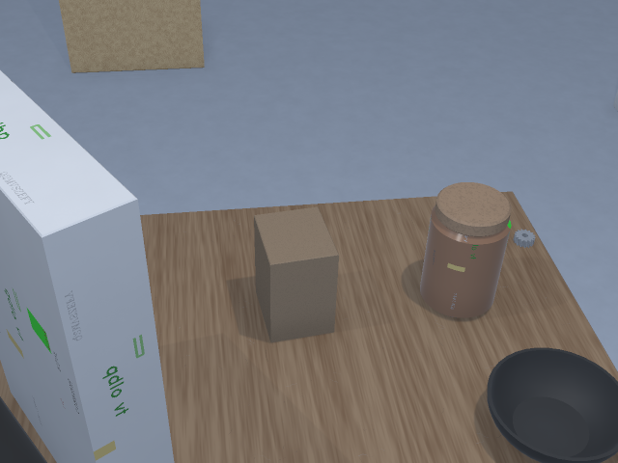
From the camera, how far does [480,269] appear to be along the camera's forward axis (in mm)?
728

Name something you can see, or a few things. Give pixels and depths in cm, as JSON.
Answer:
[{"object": "jar", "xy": [465, 249], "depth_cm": 71.3}, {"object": "gear", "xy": [523, 238], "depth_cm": 86.1}]

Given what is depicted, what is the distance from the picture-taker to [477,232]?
2.309ft

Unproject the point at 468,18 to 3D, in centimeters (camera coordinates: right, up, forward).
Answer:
(65.4, 87.1, 322.2)

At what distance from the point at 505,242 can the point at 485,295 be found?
60mm

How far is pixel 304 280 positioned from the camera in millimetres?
702

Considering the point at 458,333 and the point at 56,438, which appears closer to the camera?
the point at 56,438

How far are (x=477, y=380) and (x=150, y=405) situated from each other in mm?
328

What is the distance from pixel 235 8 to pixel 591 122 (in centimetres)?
150.8

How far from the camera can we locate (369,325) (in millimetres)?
763

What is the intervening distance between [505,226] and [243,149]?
175.0 cm

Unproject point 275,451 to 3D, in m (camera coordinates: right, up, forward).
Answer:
(-0.027, -0.181, 0.647)

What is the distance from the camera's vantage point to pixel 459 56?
294.8 centimetres

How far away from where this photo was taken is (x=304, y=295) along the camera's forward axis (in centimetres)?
71.4

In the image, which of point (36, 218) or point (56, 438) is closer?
point (36, 218)

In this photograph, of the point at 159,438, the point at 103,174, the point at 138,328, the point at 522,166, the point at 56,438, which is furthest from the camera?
the point at 522,166

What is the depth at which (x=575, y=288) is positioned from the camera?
194.7 centimetres

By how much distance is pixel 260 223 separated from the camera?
72.5 cm
